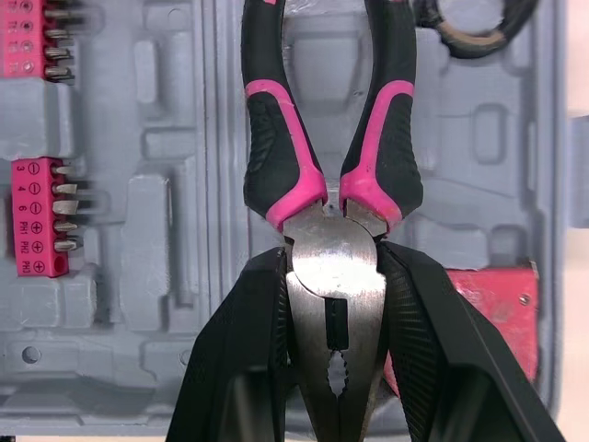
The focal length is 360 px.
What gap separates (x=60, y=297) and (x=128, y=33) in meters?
0.111

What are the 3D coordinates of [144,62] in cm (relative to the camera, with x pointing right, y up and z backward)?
(-6.2, 6.4, -14.5)

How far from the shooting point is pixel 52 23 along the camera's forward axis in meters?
0.145

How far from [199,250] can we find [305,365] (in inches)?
2.95

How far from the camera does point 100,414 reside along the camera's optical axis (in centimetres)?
14.5

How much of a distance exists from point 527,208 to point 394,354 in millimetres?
98

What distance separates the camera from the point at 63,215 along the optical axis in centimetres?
14.8

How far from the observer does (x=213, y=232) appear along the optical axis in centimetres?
14.1

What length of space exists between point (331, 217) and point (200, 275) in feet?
0.248

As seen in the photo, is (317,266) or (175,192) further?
(175,192)

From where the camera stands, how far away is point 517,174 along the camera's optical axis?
14.2 centimetres

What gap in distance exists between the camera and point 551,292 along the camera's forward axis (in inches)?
5.35

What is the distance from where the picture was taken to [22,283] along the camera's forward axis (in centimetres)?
14.4

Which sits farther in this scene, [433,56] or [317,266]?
[433,56]

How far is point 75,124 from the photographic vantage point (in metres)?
0.146

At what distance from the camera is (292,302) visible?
3.31 inches

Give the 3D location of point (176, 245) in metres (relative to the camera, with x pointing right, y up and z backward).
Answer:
(-0.048, -0.009, -0.144)

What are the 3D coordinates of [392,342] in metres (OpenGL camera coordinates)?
(0.021, -0.026, -0.080)

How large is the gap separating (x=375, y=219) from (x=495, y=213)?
0.080m

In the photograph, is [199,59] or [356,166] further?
[199,59]

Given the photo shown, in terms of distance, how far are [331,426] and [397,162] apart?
6.6 centimetres
